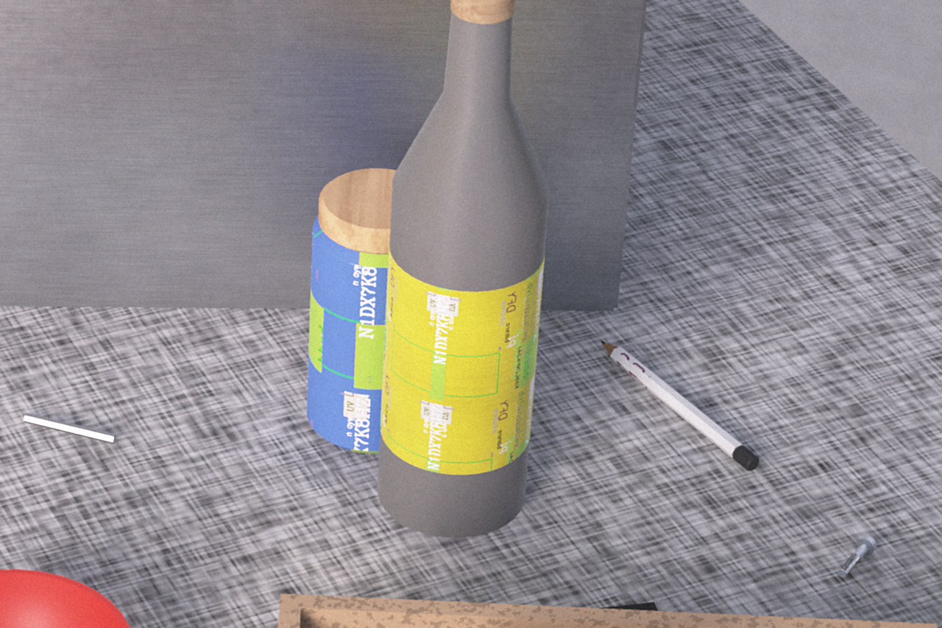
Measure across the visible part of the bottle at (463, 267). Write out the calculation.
Real size ≈ 7.5 cm
Endpoints: (388, 264), (542, 272)
Apparent size = √((542 - 388)² + (272 - 264)²) = 154 px
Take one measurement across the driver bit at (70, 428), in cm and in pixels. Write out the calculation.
Real size ≈ 5.1 cm
Endpoints: (24, 417), (115, 439)
Apparent size = √((115 - 24)² + (439 - 417)²) = 94 px
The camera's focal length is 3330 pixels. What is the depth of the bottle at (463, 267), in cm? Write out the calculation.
Distance from the camera = focal length × real size / apparent size = 3330 × 7.5 / 154 = 162.2 cm
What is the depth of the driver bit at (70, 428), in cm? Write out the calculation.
Distance from the camera = focal length × real size / apparent size = 3330 × 5.1 / 94 = 180.7 cm
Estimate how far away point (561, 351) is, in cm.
182.2
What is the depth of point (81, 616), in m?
1.562
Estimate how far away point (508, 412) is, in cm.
164.8
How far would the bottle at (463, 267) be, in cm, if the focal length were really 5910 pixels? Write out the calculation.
Distance from the camera = focal length × real size / apparent size = 5910 × 7.5 / 154 = 287.8 cm
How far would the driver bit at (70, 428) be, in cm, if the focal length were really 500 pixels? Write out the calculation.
Distance from the camera = focal length × real size / apparent size = 500 × 5.1 / 94 = 27.1 cm
